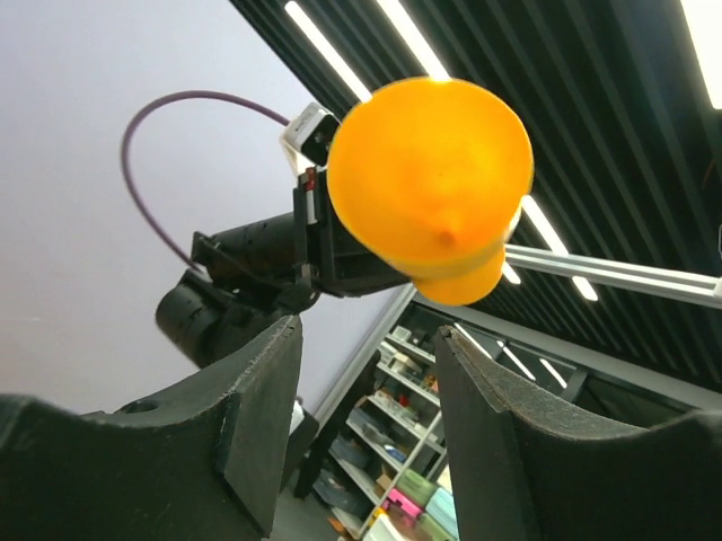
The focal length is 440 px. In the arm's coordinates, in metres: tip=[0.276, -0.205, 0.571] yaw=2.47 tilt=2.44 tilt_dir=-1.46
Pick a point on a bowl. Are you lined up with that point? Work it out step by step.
Bowl: at (433, 187)
Going straight down, the gripper lands at: (365, 329)
Gap right in the picture ≈ -0.007 m (measured parallel to the ground, though from here the point appears right of the landing spot)
Gap up in the picture ≈ -0.003 m
Picture right, in the arm's axes = (cos(yaw), sin(yaw)) = (cos(2.47), sin(2.47)) = (-0.783, 0.622)
Picture up, in the arm's axes = (-sin(yaw), cos(yaw)) = (-0.622, -0.783)
Move = gap right × picture right + gap up × picture up = -0.007 × (-0.783, 0.622) + (-0.003) × (-0.622, -0.783) = (0.007, -0.002) m
Goal = tip + move = (0.276, -0.205) + (0.007, -0.002) = (0.283, -0.207) m
Distance to move = √(0.007² + (-0.002)²) = 0.007 m
Lined up (within 0.02 m)? 0.007 < 0.02, so yes
